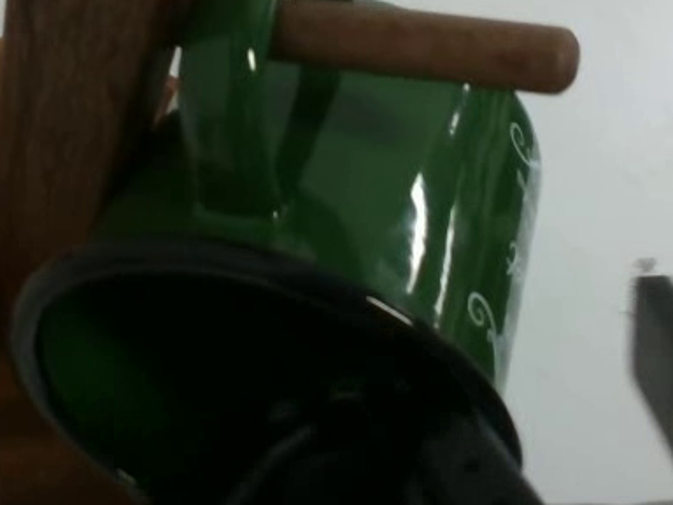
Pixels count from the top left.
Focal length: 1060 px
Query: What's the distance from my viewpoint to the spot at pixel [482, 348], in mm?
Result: 172 millimeters.
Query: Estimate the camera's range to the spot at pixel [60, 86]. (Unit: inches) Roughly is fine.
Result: 7 inches.
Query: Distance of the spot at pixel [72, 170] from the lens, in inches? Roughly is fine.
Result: 7 inches.
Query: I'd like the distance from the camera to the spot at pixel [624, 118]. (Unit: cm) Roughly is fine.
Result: 38 centimeters.
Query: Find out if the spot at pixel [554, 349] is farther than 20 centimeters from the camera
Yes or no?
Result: Yes.
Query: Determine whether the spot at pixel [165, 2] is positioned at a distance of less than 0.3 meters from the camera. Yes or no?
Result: Yes.
